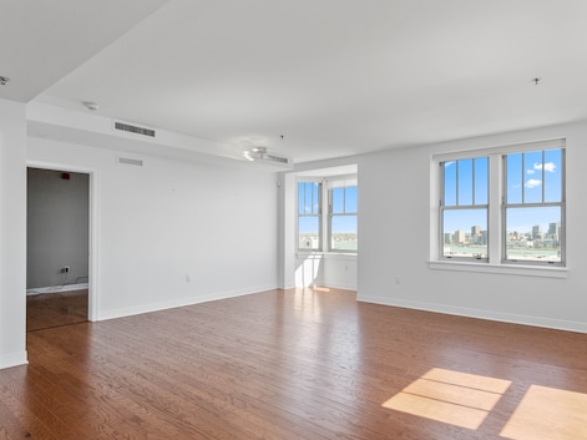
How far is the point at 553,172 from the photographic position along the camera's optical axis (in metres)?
5.00

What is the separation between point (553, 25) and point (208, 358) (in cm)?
399

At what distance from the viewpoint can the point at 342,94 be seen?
3.94 m

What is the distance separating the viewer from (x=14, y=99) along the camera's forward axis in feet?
12.4

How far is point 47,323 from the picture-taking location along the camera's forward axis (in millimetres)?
5568

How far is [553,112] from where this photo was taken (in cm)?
430

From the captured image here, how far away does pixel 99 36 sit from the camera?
8.26ft

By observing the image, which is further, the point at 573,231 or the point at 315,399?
the point at 573,231

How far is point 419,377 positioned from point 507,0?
288 cm

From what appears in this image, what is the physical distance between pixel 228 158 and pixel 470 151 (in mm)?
3854

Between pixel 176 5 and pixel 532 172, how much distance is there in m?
4.93

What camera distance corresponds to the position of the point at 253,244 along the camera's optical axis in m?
7.95

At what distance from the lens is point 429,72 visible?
132 inches

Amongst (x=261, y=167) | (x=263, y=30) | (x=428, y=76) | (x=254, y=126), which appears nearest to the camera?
(x=263, y=30)

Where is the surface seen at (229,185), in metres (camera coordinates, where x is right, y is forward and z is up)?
(-1.18, 7.53, 0.65)

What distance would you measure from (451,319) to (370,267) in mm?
1789

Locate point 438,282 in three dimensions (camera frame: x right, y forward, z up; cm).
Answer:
(230, 593, -99)

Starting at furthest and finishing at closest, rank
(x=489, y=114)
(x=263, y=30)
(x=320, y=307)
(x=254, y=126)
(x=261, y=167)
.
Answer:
(x=261, y=167) > (x=320, y=307) > (x=254, y=126) > (x=489, y=114) > (x=263, y=30)

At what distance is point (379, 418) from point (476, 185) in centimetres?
434

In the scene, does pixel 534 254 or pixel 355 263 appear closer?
pixel 534 254

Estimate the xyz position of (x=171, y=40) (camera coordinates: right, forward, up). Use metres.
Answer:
(-0.87, 2.95, 1.30)

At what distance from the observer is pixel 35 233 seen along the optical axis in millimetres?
8300

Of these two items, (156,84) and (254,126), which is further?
(254,126)
